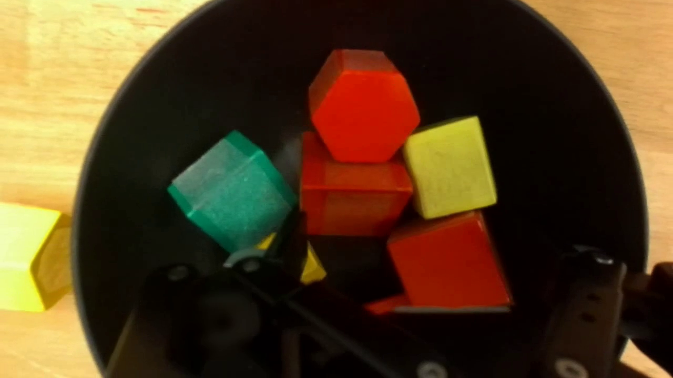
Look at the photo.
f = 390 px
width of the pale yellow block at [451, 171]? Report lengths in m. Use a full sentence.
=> The pale yellow block at [451, 171] is approximately 0.028 m in width.
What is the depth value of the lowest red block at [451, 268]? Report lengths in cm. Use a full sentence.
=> The distance between the lens and the lowest red block at [451, 268] is 14.8 cm.
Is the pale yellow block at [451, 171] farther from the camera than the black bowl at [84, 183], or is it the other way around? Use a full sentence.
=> Depth comparison of the pale yellow block at [451, 171] and the black bowl at [84, 183]: the farther is the pale yellow block.
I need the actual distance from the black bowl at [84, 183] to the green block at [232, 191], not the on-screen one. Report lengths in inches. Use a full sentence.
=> Going straight from the black bowl at [84, 183] to the green block at [232, 191] covers 1.9 in.
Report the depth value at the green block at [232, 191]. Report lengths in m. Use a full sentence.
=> From the viewpoint of this photo, the green block at [232, 191] is 0.142 m away.
